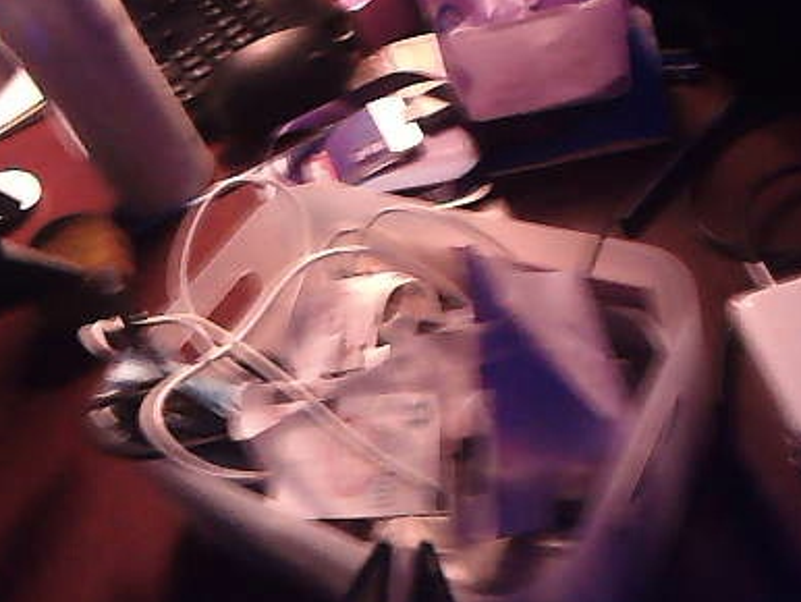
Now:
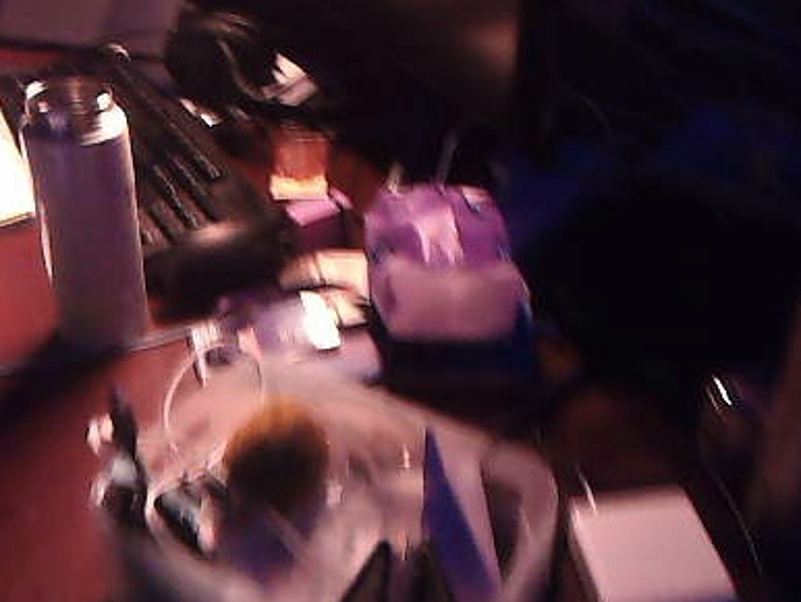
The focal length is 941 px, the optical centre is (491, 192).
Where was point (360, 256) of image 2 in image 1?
[438, 33]
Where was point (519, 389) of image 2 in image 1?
[654, 148]
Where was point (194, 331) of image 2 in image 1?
[262, 168]
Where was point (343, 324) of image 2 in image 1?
[422, 118]
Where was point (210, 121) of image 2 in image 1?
out of view
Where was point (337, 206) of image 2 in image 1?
out of view
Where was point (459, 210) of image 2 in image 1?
out of view
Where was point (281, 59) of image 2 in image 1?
out of view
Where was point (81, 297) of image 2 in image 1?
[117, 161]
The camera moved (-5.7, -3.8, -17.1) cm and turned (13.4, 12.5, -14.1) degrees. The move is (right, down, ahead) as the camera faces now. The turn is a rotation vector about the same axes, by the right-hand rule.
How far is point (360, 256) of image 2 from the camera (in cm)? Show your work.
In image 1: (438, 33)
Lens distortion: small
With the camera's turn undone = (438, 33) rotated by (-13.4, -12.5, 14.1) degrees = (244, 218)
Parallax in x = 244 - 360 = -116 px
Pixels from centre = 244 - 491 = -247 px
Depth = (focal length * move right - pixels from centre * move ahead) / parallax = (941 * (-5.7) - (-247) * (-17.1)) / (-116) = (-5363.7 - 4223.7) / (-116) = -9587.4 / (-116) = 82.6 cm
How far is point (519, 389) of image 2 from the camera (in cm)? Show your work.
In image 1: (654, 148)
Lens distortion: small
With the camera's turn undone = (654, 148) rotated by (-13.4, -12.5, 14.1) degrees = (428, 384)
Parallax in x = 428 - 519 = -91 px
Pixels from centre = 428 - 491 = -63 px
Depth = (focal length * move right - pixels from centre * move ahead) / parallax = (941 * (-5.7) - (-63) * (-17.1)) / (-91) = (-5363.7 - 1077.3) / (-91) = -6441 / (-91) = 70.8 cm
